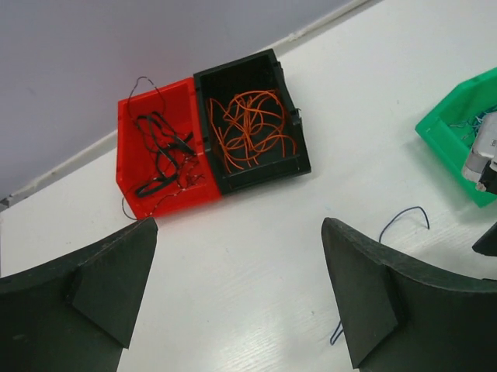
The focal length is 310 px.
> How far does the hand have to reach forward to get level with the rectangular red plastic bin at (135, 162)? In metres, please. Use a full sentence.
The approach-axis offset between the TCP and the rectangular red plastic bin at (135, 162) is 0.214m.
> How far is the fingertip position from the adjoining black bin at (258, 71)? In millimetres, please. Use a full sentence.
The adjoining black bin at (258, 71) sits 344mm from the gripper's fingertips.
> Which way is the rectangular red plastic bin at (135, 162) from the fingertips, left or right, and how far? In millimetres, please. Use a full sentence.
I need to move sideways to line up with the rectangular red plastic bin at (135, 162), and the move is 153mm to the left.
